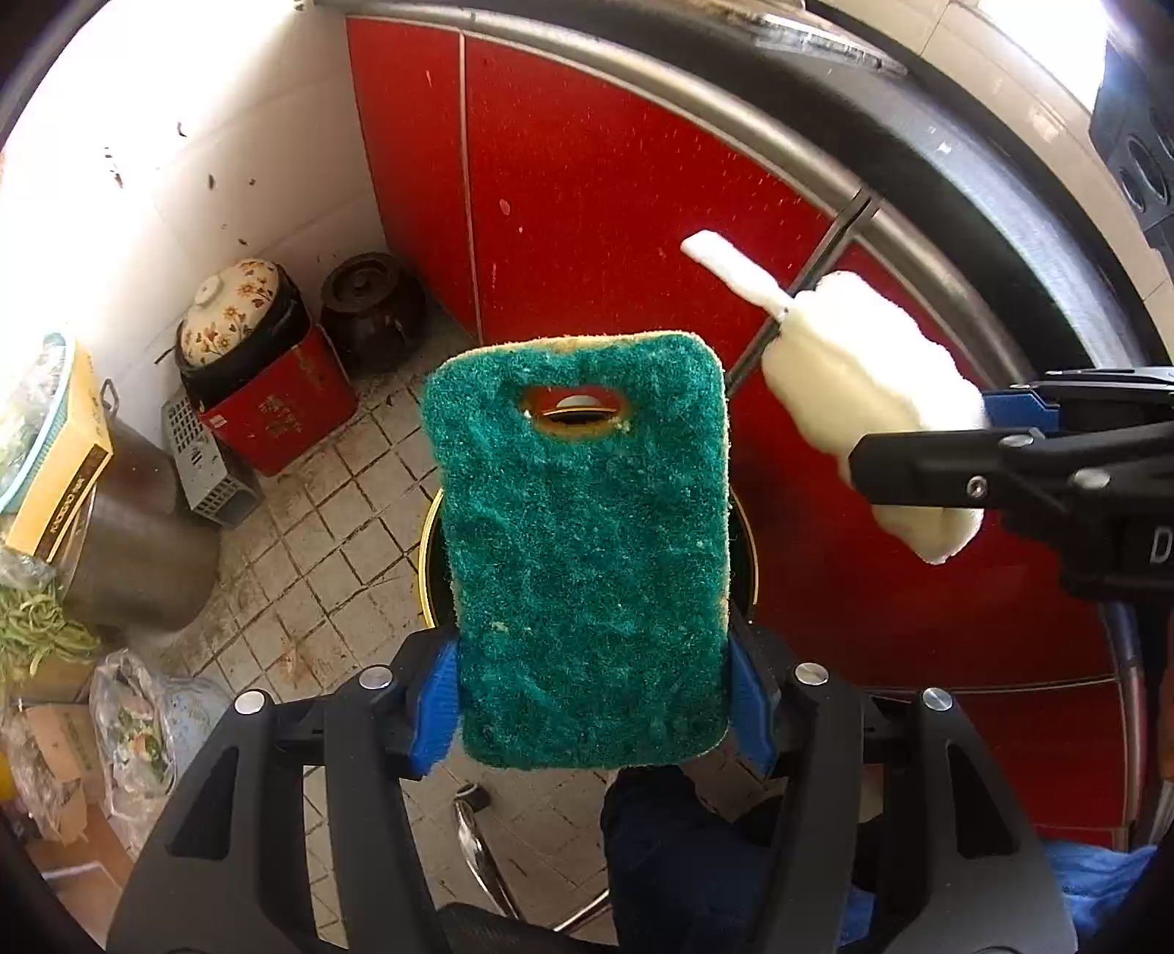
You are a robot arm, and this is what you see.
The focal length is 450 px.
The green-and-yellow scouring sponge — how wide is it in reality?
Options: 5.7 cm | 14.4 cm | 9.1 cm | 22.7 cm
5.7 cm
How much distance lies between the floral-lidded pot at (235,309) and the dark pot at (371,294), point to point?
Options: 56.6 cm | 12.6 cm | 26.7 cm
26.7 cm
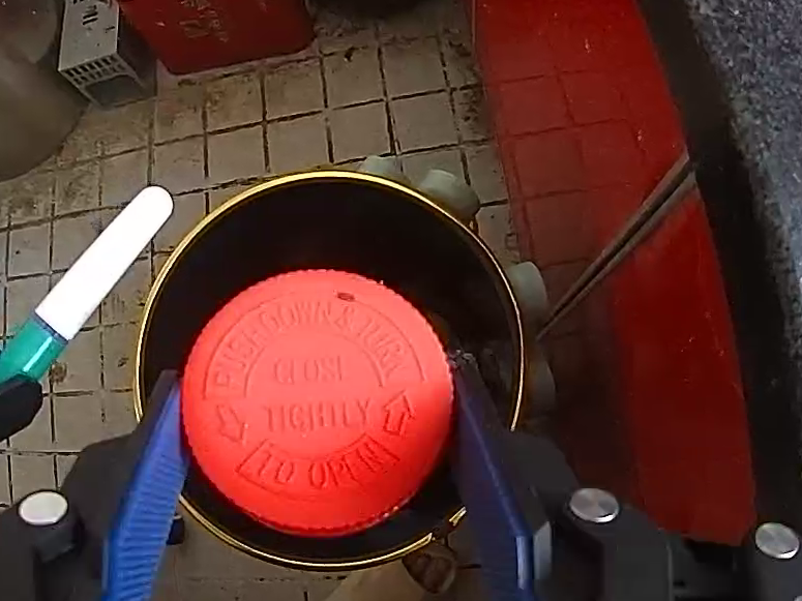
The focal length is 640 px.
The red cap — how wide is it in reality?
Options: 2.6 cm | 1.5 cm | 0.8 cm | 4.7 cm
4.7 cm
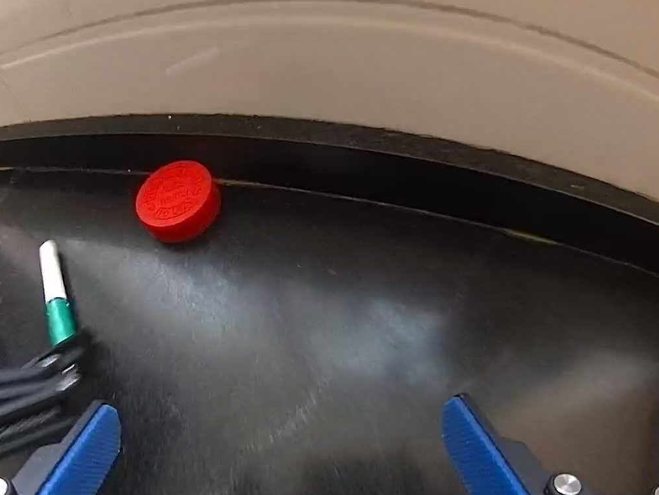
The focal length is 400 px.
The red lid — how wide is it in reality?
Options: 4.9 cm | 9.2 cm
4.9 cm
